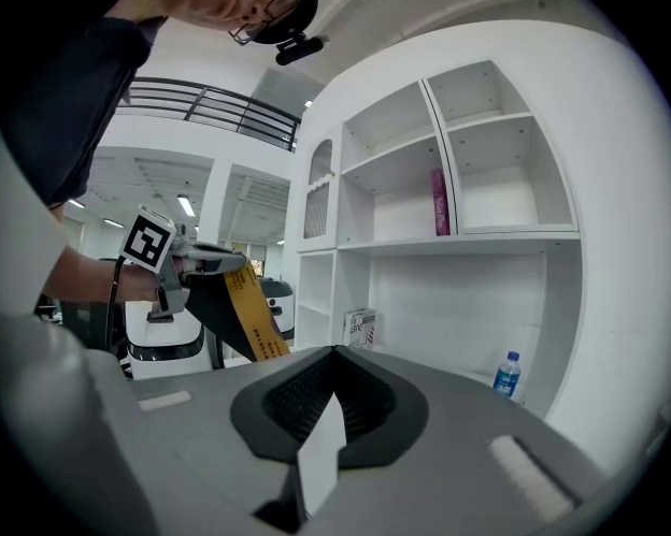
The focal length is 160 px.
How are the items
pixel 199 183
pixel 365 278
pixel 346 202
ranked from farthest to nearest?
pixel 199 183, pixel 365 278, pixel 346 202

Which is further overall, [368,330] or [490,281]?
[368,330]

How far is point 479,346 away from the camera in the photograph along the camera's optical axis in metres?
0.436

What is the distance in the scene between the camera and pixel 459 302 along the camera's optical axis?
51.3 centimetres

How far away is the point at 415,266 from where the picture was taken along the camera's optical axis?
25.88 inches

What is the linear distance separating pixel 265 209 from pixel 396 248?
132.94 inches

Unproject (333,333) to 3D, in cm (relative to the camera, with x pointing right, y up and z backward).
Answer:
(-0.7, -25.7, -60.9)

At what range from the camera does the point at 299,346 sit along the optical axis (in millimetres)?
802

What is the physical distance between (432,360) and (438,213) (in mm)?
572

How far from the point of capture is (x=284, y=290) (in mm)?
1295

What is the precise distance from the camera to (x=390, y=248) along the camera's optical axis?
1.742 feet

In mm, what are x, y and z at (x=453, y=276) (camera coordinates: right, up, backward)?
(449, -32, -539)

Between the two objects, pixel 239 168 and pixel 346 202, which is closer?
pixel 346 202

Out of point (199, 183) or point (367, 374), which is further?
point (199, 183)

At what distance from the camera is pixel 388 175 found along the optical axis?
1.947 ft

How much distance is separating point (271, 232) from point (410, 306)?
15.413ft

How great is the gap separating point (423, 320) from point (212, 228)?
6.436ft

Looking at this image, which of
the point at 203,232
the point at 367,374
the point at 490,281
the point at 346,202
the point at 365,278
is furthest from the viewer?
the point at 203,232

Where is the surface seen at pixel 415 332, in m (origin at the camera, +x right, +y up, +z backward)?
(0.346, -0.280, -0.633)

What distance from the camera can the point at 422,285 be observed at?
2.074ft

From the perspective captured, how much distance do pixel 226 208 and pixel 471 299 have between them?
4068 mm

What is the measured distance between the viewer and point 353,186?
67.4 centimetres

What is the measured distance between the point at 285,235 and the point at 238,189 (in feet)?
4.534
